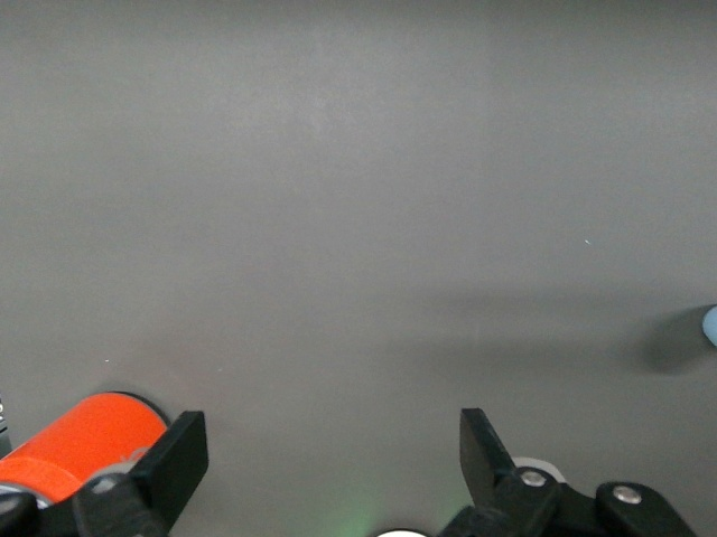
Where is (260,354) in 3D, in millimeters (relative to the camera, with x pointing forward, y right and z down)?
(635, -148, 118)

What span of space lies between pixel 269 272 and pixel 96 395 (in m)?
0.352

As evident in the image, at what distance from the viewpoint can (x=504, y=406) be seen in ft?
1.996

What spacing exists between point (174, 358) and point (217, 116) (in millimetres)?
357

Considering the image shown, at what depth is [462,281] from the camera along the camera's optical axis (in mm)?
580

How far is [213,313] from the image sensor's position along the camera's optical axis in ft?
2.065

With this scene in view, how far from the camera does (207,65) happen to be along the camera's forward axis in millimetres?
557

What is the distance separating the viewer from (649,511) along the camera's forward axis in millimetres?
91

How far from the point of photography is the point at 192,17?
1.795 feet

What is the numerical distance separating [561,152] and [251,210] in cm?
40.7

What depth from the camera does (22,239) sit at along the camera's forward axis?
0.638 m

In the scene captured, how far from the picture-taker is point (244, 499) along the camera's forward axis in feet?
2.267

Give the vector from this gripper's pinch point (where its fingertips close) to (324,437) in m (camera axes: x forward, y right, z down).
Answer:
(0.487, -0.046, 0.186)

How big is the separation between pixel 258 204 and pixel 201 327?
8.01 inches

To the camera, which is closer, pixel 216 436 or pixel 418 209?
pixel 418 209

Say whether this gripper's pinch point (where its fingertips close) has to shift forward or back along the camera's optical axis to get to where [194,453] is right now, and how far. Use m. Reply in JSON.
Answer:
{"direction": "back", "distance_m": 0.023}

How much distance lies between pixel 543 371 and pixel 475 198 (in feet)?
0.841

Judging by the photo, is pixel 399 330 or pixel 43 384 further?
pixel 43 384

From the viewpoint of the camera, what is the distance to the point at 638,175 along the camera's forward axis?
530 millimetres

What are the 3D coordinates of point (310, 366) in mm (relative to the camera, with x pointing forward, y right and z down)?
(629, -74, 135)

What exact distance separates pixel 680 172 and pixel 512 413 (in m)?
0.375

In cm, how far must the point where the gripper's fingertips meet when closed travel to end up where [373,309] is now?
43.8

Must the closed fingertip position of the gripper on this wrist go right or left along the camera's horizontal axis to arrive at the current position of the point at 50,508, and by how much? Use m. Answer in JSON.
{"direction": "left", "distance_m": 0.066}

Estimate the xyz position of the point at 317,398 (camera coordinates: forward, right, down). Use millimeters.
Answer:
(639, -65, 185)

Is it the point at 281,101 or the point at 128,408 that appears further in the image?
the point at 128,408

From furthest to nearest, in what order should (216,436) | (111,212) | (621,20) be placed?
(216,436) → (111,212) → (621,20)

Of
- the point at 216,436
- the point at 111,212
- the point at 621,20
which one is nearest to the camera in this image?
the point at 621,20
